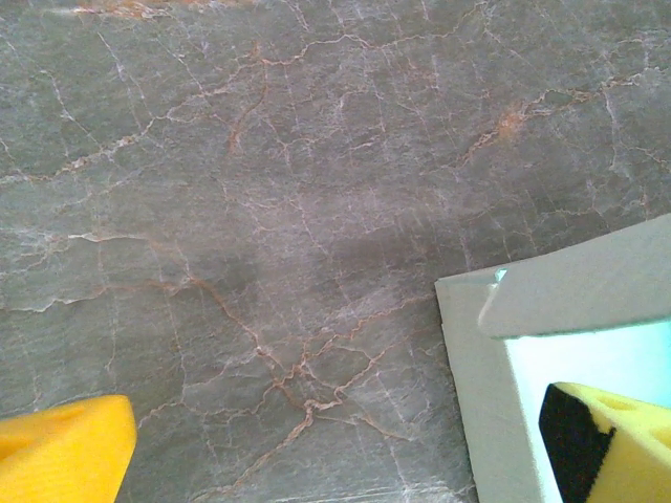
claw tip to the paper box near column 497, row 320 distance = 7.0 cm
